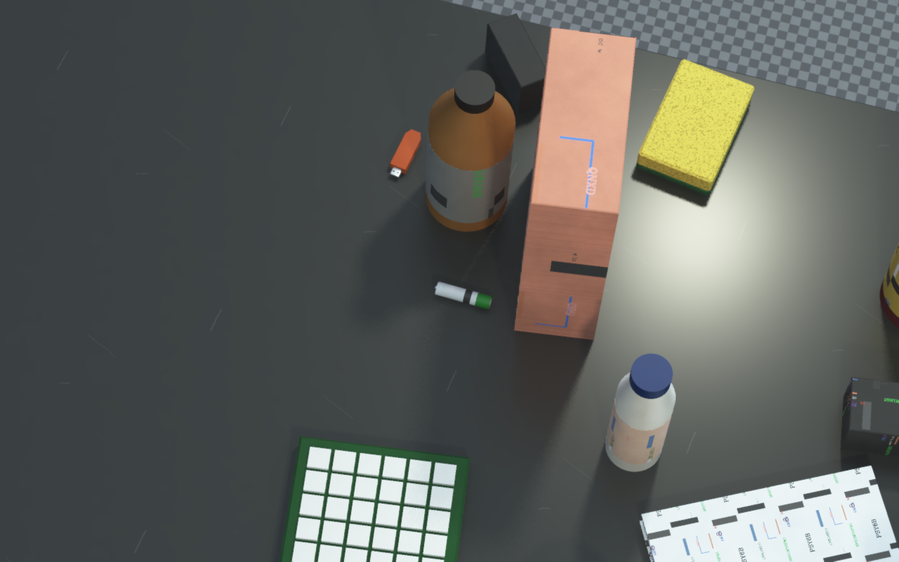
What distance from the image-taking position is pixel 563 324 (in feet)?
6.418

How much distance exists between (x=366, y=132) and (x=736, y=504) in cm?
42.9

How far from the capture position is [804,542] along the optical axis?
1.890 metres

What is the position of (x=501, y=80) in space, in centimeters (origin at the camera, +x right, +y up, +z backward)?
(4.3, 16.3, -206.9)

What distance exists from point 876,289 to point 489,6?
107.8 centimetres

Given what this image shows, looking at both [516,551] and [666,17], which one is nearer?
[516,551]

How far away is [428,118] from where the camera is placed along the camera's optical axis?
2.057 meters

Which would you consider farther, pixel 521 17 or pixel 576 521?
pixel 521 17

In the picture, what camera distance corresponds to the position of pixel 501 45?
2038 mm

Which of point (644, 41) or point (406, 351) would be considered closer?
point (406, 351)

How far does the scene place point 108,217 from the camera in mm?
2009

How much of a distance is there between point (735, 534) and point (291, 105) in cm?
50.4

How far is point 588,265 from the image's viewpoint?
1.860 meters

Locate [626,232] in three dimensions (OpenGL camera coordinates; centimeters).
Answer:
(14.1, 3.8, -201.7)

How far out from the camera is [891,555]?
6.195 ft

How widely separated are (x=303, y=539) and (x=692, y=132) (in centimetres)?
45.9

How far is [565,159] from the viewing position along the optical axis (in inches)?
70.91
